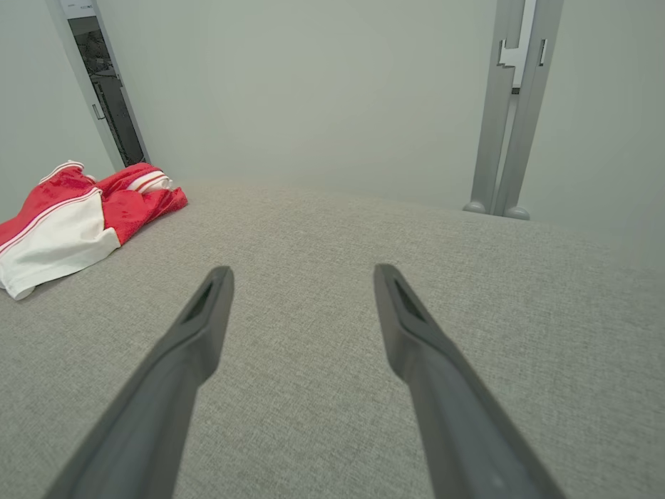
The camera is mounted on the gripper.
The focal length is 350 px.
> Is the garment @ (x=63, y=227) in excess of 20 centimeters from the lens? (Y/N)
Y
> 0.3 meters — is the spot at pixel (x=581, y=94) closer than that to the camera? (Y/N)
N
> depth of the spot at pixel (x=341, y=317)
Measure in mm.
Roughly 251 millimeters from the viewpoint.
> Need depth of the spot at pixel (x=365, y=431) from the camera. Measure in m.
Around 0.185 meters.
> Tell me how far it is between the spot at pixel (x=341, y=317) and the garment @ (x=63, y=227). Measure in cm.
Around 31.7 centimeters, point to point.
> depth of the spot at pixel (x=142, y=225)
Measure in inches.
I'd say 15.6 inches.
